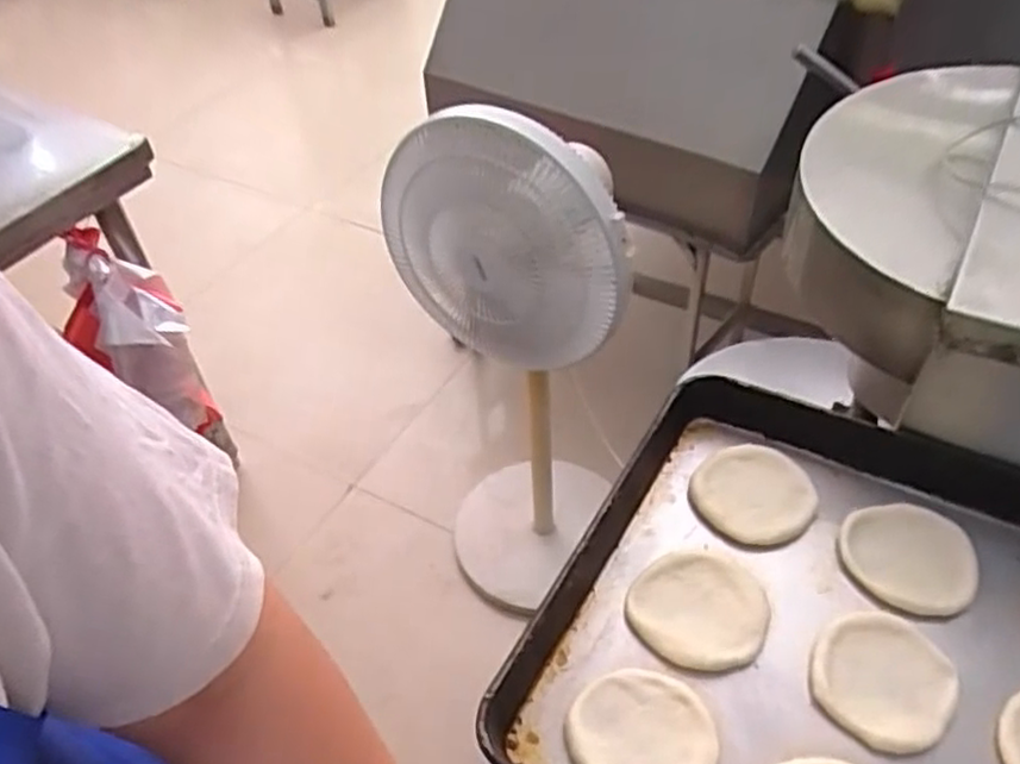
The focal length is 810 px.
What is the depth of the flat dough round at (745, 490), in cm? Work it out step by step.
Edges: (688, 498), (818, 498)
Physical span ≈ 11.3 cm
Apparent span = 818 − 688 = 130 px
Distance from the camera = focal length × physical span ÷ apparent span = 810 × 11.3 ÷ 130 = 70.4 cm
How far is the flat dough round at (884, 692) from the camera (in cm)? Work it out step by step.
Edges: (808, 683), (958, 683)
Physical span ≈ 11.0 cm
Apparent span = 958 − 808 = 150 px
Distance from the camera = focal length × physical span ÷ apparent span = 810 × 11.0 ÷ 150 = 59.4 cm
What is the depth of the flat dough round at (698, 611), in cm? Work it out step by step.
Edges: (624, 611), (771, 612)
Physical span ≈ 11.5 cm
Apparent span = √((771 − 624)² + (612 − 611)²) = 147 px
Distance from the camera = focal length × physical span ÷ apparent span = 810 × 11.5 ÷ 147 = 63.4 cm
